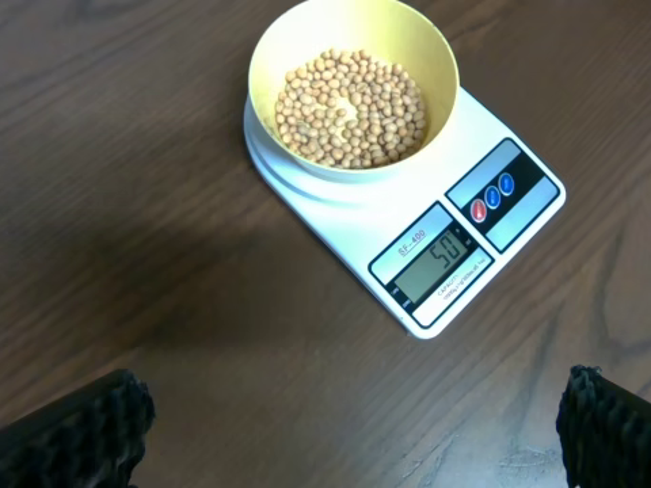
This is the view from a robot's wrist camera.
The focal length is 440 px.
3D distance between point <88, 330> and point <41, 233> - 3.1 inches
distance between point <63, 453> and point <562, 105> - 14.8 inches
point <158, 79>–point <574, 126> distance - 12.8 inches
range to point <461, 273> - 11.0 inches
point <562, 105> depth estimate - 13.2 inches
